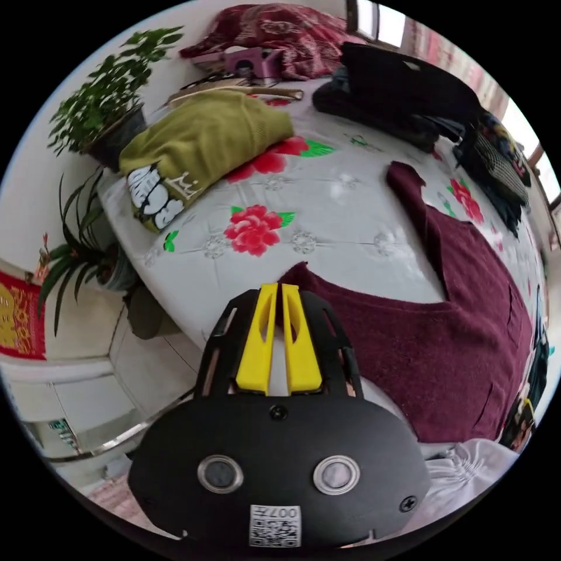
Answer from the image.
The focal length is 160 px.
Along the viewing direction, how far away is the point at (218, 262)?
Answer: 26.1cm.
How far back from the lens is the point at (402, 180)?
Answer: 25.2cm.
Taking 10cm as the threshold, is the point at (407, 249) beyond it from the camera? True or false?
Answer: True.
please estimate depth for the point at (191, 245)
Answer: 26.9cm.
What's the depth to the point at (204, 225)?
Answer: 27.6cm.
